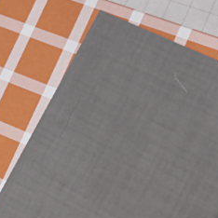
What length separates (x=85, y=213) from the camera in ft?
1.003

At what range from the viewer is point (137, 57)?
32.4 cm

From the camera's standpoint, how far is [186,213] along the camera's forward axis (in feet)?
0.950

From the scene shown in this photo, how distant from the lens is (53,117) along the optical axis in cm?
32.8

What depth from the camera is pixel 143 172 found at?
0.303 meters
